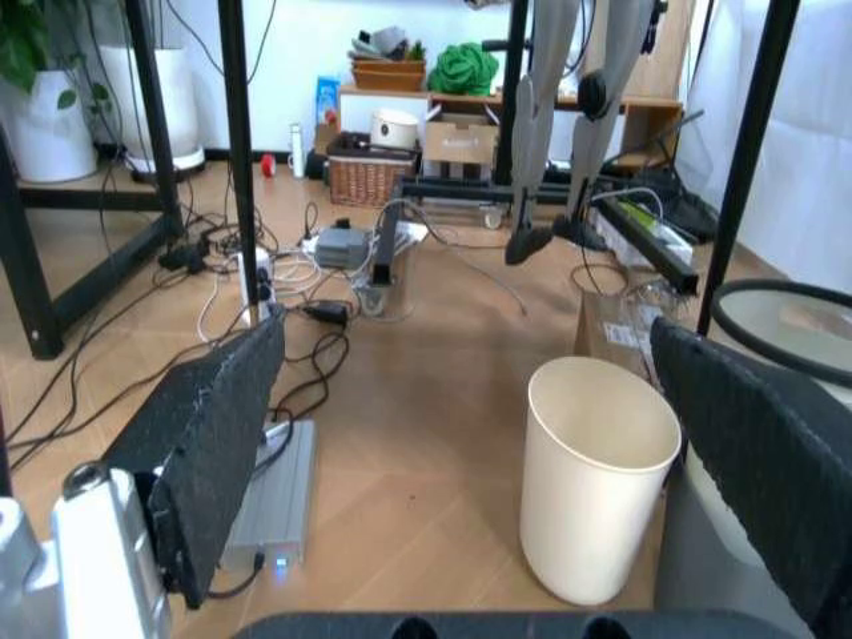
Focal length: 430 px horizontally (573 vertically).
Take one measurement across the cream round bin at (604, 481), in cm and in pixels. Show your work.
Real size: about 19.8 cm
Edges: (523, 477), (661, 485)
Apparent size = sqrt((661 - 523)^2 + (485 - 477)^2) = 138 px
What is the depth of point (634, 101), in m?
2.24
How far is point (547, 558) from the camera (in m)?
0.68
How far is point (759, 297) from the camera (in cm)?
58.7
